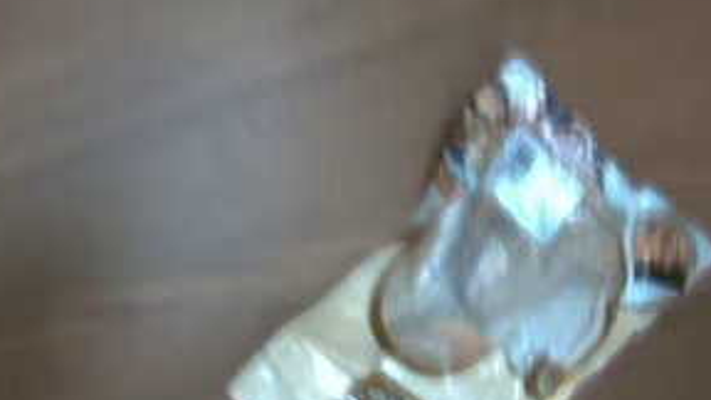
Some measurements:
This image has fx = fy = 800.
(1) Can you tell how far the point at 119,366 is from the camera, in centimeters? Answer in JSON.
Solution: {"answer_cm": 38.5}
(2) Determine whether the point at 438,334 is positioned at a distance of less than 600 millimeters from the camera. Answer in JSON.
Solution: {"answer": true}
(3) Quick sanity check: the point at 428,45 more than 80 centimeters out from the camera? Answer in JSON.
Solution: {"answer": false}
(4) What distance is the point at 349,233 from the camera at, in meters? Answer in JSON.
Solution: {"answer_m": 0.423}
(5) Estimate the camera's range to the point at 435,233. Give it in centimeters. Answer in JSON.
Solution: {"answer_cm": 42.0}
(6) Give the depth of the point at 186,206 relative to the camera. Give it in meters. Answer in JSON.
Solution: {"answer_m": 0.400}
